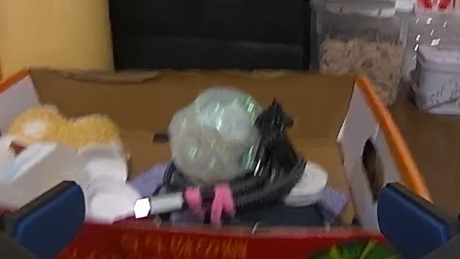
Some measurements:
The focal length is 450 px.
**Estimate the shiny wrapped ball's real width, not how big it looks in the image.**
roughly 5.3 cm

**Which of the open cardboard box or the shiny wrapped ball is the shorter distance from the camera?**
the shiny wrapped ball

